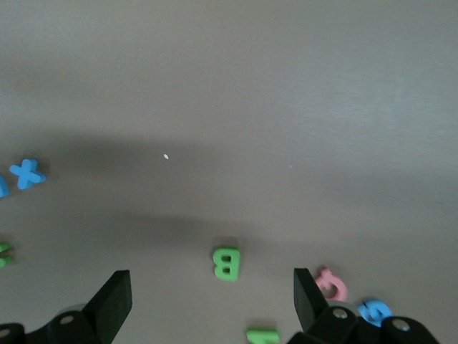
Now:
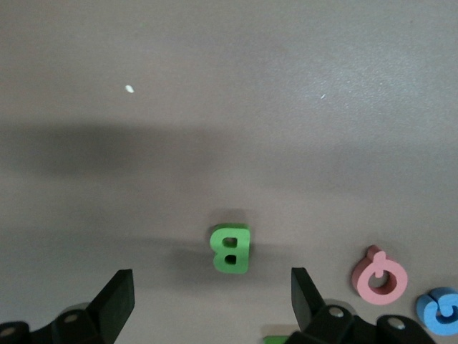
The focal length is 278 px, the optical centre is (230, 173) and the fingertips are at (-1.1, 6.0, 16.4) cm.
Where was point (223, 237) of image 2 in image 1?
[222, 255]
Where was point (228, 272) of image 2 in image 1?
[224, 280]
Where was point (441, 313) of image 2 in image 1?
[370, 315]
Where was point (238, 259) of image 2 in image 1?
[231, 271]
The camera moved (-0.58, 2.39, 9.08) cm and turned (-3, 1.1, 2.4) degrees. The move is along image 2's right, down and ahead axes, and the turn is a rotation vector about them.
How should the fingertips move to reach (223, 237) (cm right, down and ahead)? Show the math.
Same point in image 1: (222, 255)
Lens distortion: small
Corrected for the turn = (222, 255) rotated by (3, -1.1, -2.4) degrees = (220, 240)
Parallax in x = 220 - 223 = -3 px, too small to triangulate
Estimated depth ≈ 17.4 cm
Right of the camera = (x - centre x) × depth / focal length = (223 - 230) × 17.4 / 278 = -0.4 cm
Down from the camera = (y - centre y) × depth / focal length = (237 - 173) × 17.4 / 278 = 4.0 cm
From the fingertips = (right, down, depth) - fingertips = (-0.4, 4.0, 17.4) - (-1.1, 6.0, 16.4) = (0.7, -2.0, 1.0) cm
Between the fingers? maybe
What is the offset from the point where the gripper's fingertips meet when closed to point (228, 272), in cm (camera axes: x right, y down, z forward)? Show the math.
Same point in image 1: (224, 280)
Lens distortion: small
Corrected for the turn = (224, 280) rotated by (3, -1.1, -2.4) degrees = (223, 264)
Parallax in y = 264 - 272 = -8 px, too small to triangulate
Estimated depth ≈ 17.8 cm
Right of the camera = (x - centre x) × depth / focal length = (228 - 230) × 17.8 / 278 = -0.1 cm
Down from the camera = (y - centre y) × depth / focal length = (272 - 173) × 17.8 / 278 = 6.3 cm
From the fingertips = (right, down, depth) - fingertips = (-0.1, 6.3, 17.8) - (-1.1, 6.0, 16.4) = (1.0, 0.3, 1.4) cm
Between the fingers? maybe
